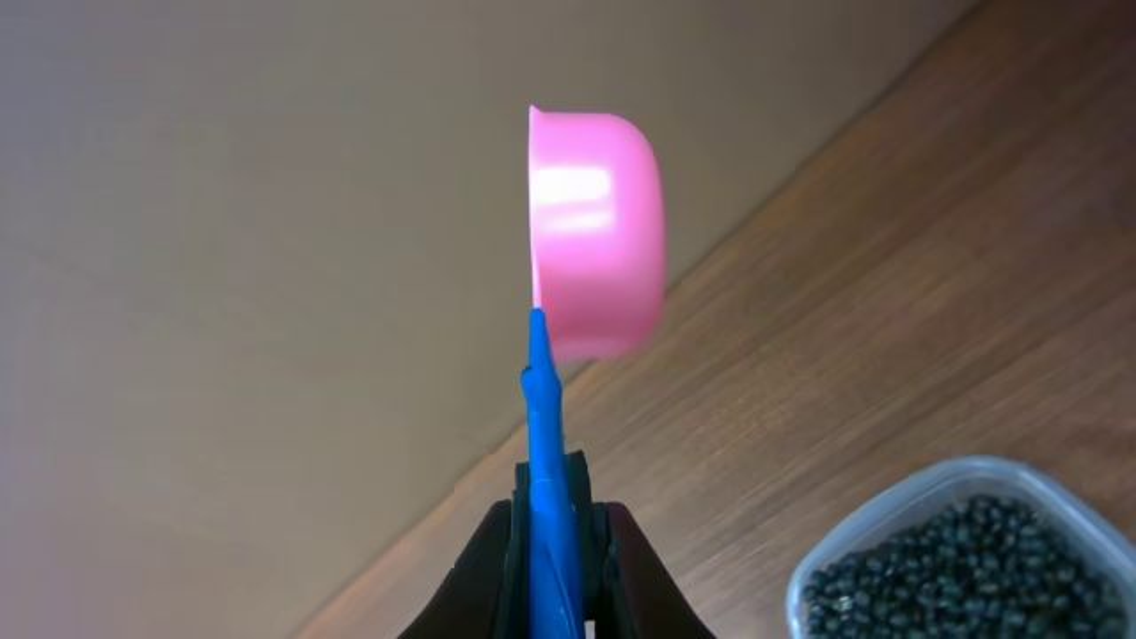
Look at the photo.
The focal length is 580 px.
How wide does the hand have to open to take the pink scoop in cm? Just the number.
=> 3.3
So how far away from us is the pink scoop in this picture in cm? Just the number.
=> 13.6
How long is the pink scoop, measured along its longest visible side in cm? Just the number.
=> 6.3
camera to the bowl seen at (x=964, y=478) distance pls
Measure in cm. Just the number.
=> 31.3
